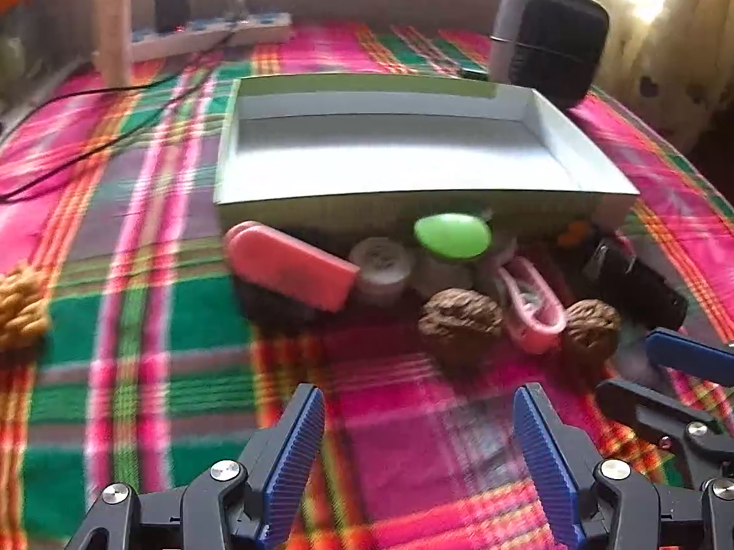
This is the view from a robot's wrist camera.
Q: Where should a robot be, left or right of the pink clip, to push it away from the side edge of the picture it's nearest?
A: right
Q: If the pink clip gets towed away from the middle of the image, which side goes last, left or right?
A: left
